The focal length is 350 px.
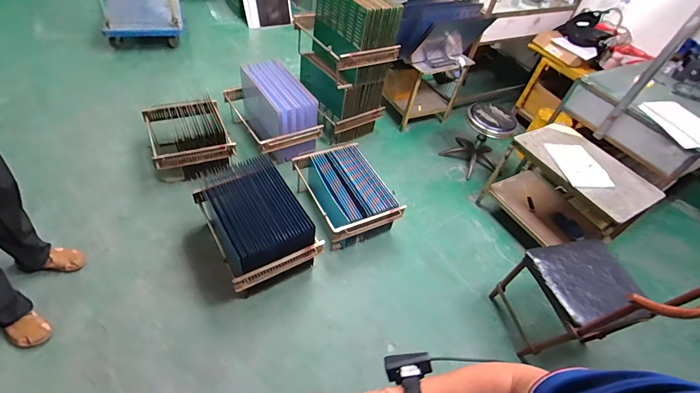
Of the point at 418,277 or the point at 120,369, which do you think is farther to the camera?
the point at 418,277

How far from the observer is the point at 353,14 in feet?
6.25

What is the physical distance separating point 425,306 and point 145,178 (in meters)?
1.72

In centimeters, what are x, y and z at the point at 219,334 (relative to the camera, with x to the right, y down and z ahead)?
(-52.3, 55.3, 138.9)

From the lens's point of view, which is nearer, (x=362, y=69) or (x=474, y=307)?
(x=474, y=307)

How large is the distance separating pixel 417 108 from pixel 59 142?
2.26m

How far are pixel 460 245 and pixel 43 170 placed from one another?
7.987 ft

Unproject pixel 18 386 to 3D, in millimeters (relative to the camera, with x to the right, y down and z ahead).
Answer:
(-1184, 679, 1241)

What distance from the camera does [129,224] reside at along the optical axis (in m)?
1.72

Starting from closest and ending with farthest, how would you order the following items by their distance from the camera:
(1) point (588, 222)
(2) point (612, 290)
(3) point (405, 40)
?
(2) point (612, 290), (1) point (588, 222), (3) point (405, 40)

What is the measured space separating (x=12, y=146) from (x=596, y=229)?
125.39 inches

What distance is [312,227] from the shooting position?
1.48m

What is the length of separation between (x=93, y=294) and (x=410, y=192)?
5.365 ft

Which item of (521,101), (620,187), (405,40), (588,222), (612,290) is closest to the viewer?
(612,290)

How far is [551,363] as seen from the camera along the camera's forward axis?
1529mm

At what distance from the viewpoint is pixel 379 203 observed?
1.75m

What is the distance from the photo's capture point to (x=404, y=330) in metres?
1.54

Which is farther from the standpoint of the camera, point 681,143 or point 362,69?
point 362,69

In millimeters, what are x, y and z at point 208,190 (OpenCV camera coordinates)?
(-621, -26, 1523)

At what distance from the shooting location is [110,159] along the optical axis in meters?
2.10

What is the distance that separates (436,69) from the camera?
2.26m

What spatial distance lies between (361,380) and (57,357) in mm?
1166

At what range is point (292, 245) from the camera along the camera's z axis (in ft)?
4.75
